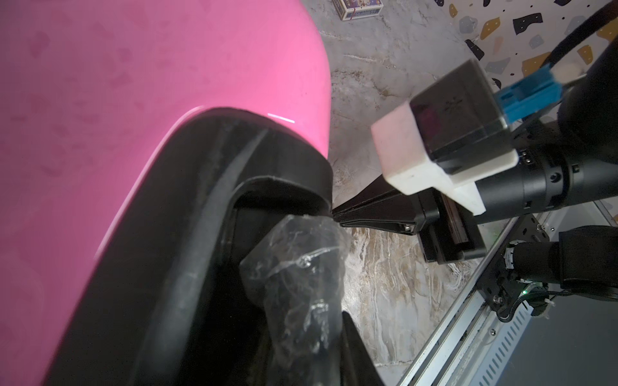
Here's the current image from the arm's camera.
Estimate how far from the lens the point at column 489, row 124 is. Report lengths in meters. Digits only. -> 0.077
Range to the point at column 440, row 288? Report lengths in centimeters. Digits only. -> 35.5
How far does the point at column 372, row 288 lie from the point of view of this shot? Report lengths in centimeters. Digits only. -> 32.4
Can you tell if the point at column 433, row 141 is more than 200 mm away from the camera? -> no
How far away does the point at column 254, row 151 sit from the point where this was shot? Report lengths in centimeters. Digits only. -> 6.3
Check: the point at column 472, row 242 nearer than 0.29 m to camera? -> yes
